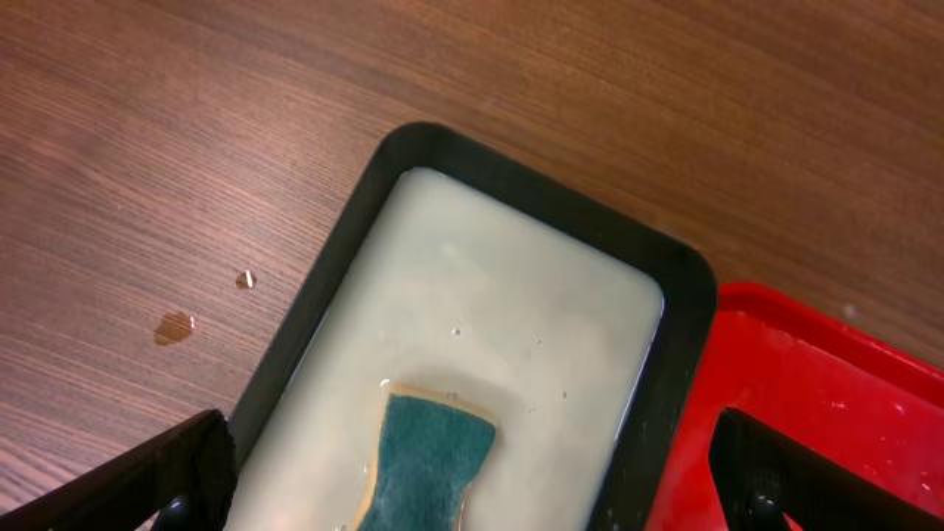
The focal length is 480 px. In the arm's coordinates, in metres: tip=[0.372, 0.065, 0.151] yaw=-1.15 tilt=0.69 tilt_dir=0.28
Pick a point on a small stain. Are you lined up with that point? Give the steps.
Small stain: at (174, 329)
Where the gripper would land if lowered vertically: (434, 398)
Error right in the image ≈ -0.134 m
Error up in the image ≈ 0.033 m
Image right, in the arm's axes = (cos(yaw), sin(yaw)) = (cos(-1.15), sin(-1.15)) = (0.408, -0.913)
Image up, in the arm's axes = (-sin(yaw), cos(yaw)) = (0.913, 0.408)
Move = error right × image right + error up × image up = -0.134 × (0.408, -0.913) + 0.033 × (0.913, 0.408) = (-0.025, 0.136) m
Goal = tip + move = (0.372, 0.065) + (-0.025, 0.136) = (0.347, 0.201) m
Distance to move = √((-0.025)² + 0.136²) = 0.138 m
Lined up (within 0.02 m)? 0.138 ≥ 0.02, so no
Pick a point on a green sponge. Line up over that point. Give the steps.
Green sponge: at (437, 432)
Where the gripper would land if lowered vertically: (434, 398)
Error right in the image ≈ 0.001 m
Error up in the image ≈ -0.017 m
Image right, in the arm's axes = (cos(yaw), sin(yaw)) = (cos(-1.15), sin(-1.15)) = (0.408, -0.913)
Image up, in the arm's axes = (-sin(yaw), cos(yaw)) = (0.913, 0.408)
Move = error right × image right + error up × image up = 0.001 × (0.408, -0.913) + (-0.017) × (0.913, 0.408) = (-0.015, -0.008) m
Goal = tip + move = (0.372, 0.065) + (-0.015, -0.008) = (0.357, 0.057) m
Distance to move = √((-0.015)² + (-0.008)²) = 0.017 m
Lined up to begin with (within 0.02 m)? 0.017 < 0.02, so yes
